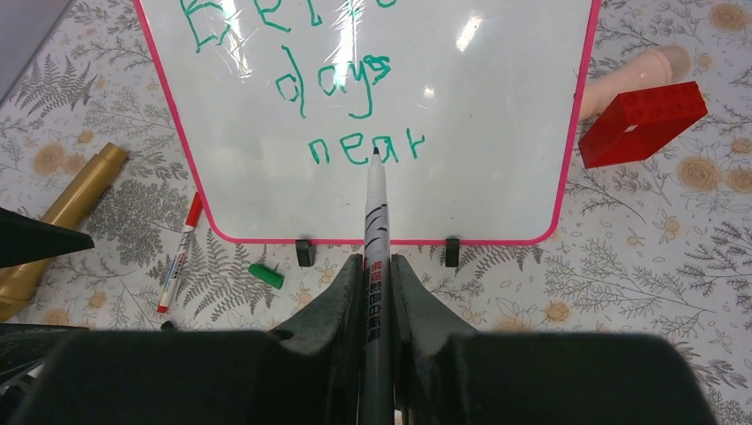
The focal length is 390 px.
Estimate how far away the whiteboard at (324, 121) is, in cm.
33.7
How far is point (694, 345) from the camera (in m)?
0.353
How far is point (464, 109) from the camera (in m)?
0.312
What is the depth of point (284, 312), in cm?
40.8
